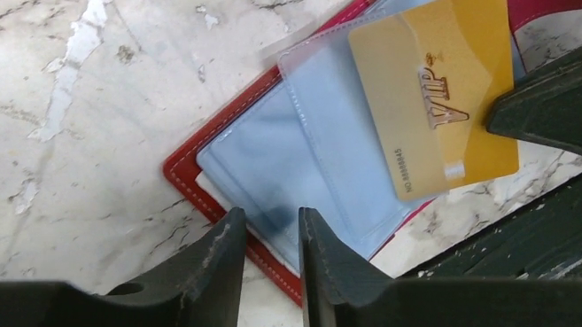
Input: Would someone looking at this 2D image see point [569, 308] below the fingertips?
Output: yes
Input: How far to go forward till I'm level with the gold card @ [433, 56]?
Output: 0.042 meters
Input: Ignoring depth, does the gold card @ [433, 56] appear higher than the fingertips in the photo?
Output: yes
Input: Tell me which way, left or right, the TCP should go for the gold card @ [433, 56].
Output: right
